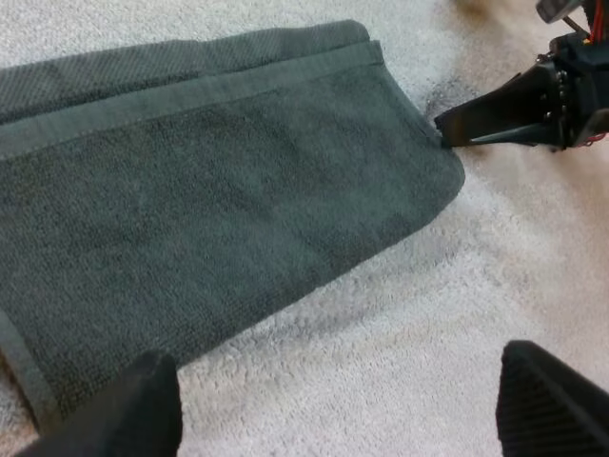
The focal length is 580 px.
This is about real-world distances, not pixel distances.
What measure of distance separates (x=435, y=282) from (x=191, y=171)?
0.599ft

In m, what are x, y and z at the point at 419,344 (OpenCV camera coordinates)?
(0.065, 0.067, 0.368)

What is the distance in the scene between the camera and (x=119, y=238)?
0.27m

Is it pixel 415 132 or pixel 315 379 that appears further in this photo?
pixel 415 132

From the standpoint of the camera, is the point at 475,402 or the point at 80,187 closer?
the point at 80,187

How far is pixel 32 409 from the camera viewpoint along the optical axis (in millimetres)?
230

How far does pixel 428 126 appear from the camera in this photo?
42.4 centimetres

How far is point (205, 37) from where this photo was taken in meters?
0.32

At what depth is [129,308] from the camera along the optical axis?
26.1cm

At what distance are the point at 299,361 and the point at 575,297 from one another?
29.3cm

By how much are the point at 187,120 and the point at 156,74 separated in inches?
1.07

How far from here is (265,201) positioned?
1.049 ft

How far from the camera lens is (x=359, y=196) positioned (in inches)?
14.36

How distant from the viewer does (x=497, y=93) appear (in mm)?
369

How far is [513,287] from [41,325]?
33.2 cm

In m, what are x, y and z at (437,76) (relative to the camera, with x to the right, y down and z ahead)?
(0.092, -0.124, 0.445)

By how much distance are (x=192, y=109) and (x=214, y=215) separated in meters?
0.06

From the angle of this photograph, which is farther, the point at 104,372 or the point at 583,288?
the point at 583,288

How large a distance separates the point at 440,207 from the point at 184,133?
194 mm

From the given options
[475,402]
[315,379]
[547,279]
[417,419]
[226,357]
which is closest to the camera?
[226,357]

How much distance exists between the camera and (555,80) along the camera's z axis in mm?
352

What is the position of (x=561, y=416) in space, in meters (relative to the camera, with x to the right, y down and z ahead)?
(0.033, 0.024, 0.079)

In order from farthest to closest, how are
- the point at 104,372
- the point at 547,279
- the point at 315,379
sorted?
the point at 547,279 > the point at 315,379 > the point at 104,372
